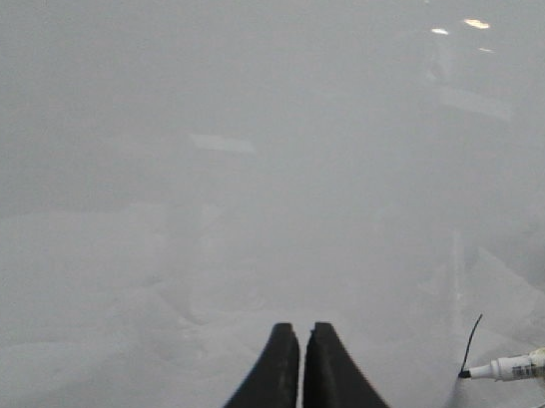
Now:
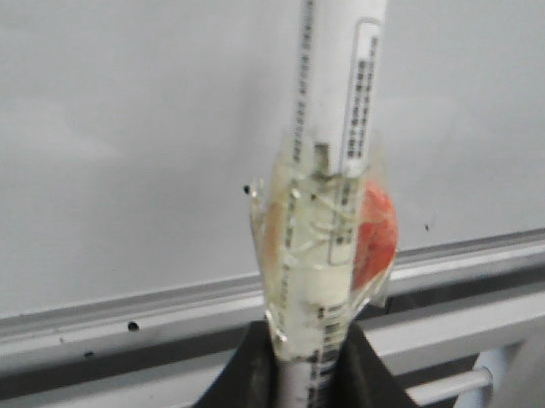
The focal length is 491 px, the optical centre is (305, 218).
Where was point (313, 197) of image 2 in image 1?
out of view
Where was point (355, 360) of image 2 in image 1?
on the gripper
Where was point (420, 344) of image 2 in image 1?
out of view
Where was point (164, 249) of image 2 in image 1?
out of view
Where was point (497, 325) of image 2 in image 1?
out of view
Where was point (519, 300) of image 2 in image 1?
out of view
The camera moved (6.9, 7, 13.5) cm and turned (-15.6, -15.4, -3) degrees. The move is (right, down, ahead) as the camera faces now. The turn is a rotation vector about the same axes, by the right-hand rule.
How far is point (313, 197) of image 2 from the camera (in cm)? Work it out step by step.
Same point in image 1: out of view, so can't triangulate
Depth ≈ 8.3 cm
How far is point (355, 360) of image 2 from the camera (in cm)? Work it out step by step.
Same point in image 1: it moves with the camera, so can't triangulate
Depth ≈ 9.3 cm
